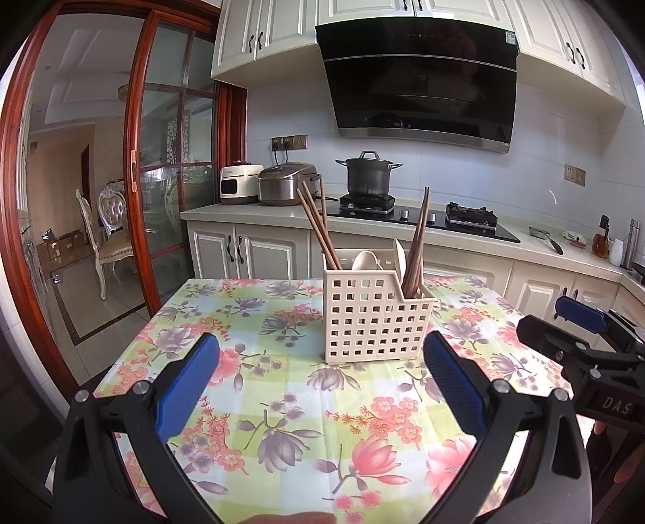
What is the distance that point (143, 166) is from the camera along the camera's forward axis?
1.033m

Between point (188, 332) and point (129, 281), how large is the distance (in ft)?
8.899

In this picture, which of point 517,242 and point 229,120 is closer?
point 517,242

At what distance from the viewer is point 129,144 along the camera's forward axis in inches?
34.39

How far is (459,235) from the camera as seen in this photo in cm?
71.6

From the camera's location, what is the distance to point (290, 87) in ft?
4.241

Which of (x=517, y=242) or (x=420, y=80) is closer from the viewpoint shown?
(x=517, y=242)

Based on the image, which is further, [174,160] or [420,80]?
[174,160]

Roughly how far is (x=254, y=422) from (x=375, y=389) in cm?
15.8

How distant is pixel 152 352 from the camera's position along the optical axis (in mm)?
327

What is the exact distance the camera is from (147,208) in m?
1.131

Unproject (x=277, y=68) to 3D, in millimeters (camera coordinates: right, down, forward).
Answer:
(-255, -1142, 1093)

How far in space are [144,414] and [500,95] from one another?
133.0cm

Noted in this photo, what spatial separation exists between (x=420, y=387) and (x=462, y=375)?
0.261m

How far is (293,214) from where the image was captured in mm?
968

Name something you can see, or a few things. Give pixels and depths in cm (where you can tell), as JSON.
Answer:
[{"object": "dark pot", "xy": [368, 172], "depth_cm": 97.4}, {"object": "cream perforated utensil basket", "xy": [377, 318], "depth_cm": 30.8}, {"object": "floral tablecloth", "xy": [282, 402], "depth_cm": 27.3}, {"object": "glass sliding door", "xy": [169, 181]}, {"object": "counter", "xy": [443, 238], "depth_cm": 71.5}]

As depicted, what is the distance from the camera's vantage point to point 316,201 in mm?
1289

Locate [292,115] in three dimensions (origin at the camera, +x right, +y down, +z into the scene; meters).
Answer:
(-0.186, -0.951, 1.363)
